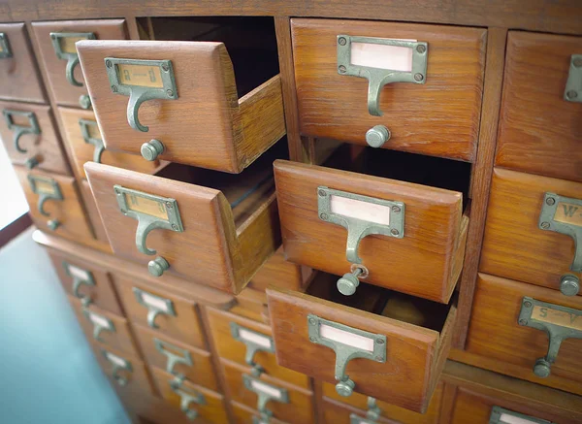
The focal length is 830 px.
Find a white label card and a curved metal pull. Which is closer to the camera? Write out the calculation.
White label card: at (346, 338), depth ≈ 72.6 cm
Curved metal pull: at (379, 73), depth ≈ 65.5 cm
Comparison: 65.5 < 72.6
Answer: curved metal pull
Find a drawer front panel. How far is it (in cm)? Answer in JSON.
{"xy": [396, 100], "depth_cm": 67.2}
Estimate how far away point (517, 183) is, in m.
0.666
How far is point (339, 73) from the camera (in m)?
0.678
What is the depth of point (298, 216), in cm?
73.2
